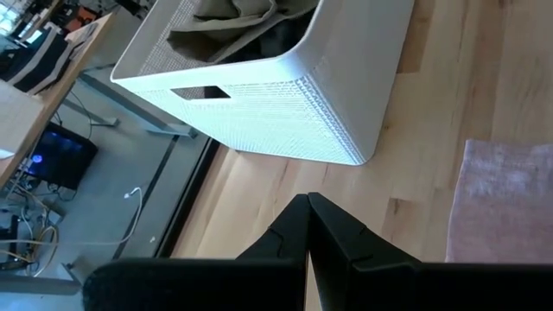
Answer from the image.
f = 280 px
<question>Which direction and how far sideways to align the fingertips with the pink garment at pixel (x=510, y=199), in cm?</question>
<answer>right 21.1</answer>
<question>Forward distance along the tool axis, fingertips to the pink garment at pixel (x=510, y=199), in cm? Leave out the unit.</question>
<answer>13.9</answer>
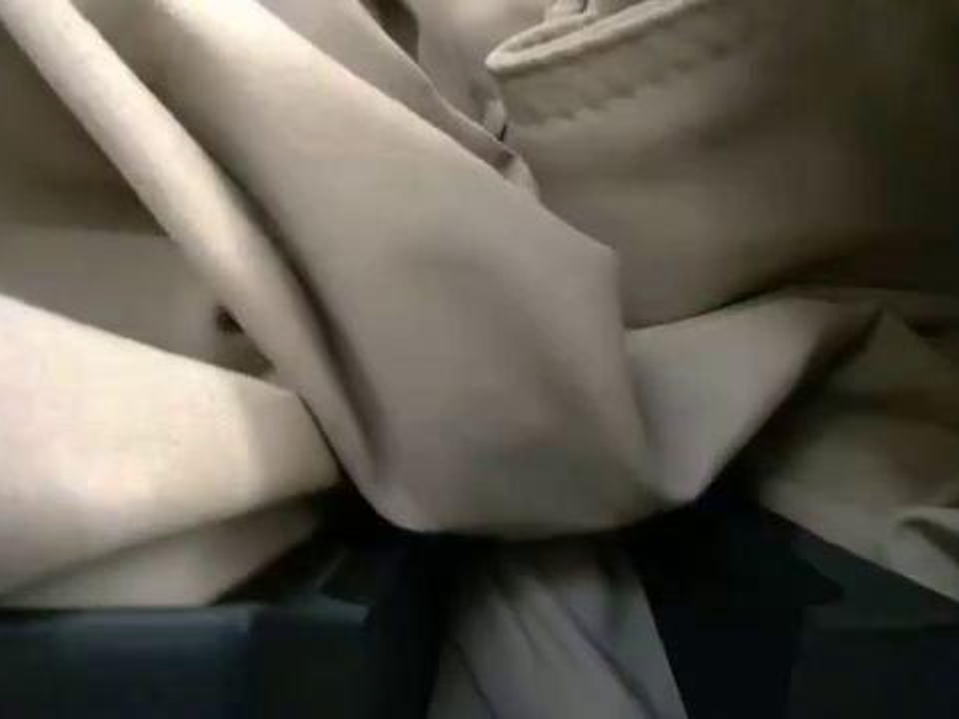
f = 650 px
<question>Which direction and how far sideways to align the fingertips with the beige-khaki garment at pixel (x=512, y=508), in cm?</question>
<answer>left 0.6</answer>
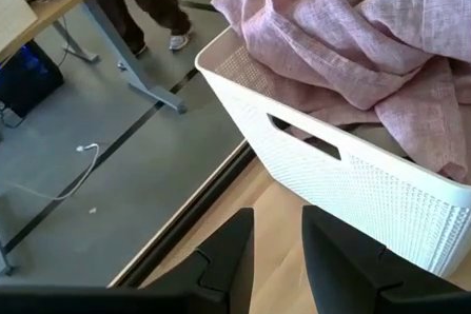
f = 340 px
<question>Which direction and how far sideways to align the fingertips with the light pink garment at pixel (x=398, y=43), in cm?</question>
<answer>right 11.0</answer>
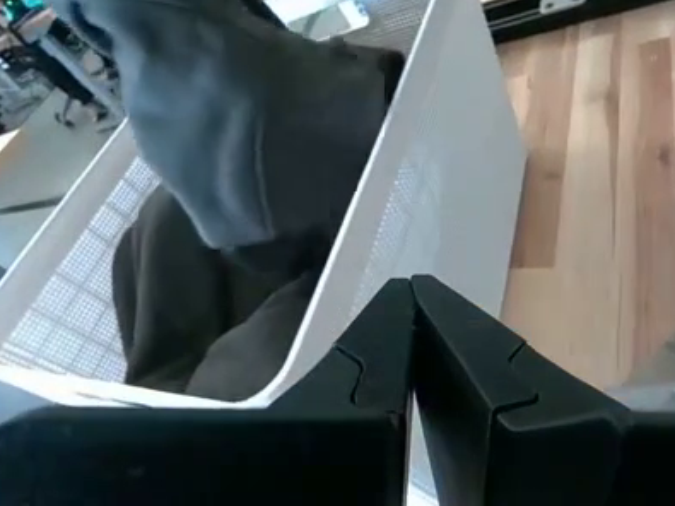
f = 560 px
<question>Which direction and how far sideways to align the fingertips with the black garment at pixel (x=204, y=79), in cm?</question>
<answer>left 9.1</answer>
